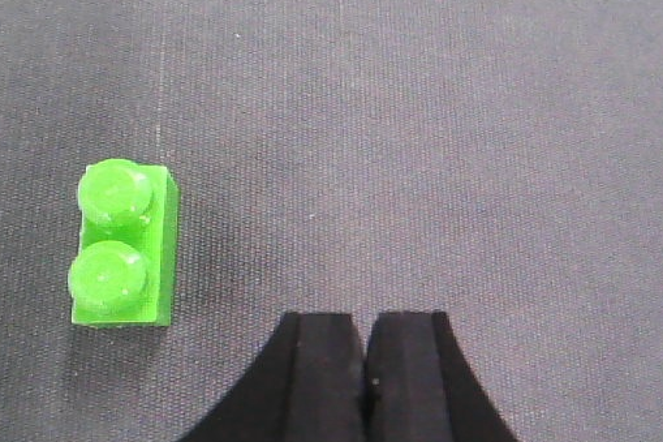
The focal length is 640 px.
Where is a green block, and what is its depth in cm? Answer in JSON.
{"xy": [121, 278], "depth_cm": 24.0}
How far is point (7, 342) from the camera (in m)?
0.28
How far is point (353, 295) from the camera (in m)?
0.29
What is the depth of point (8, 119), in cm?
29.9
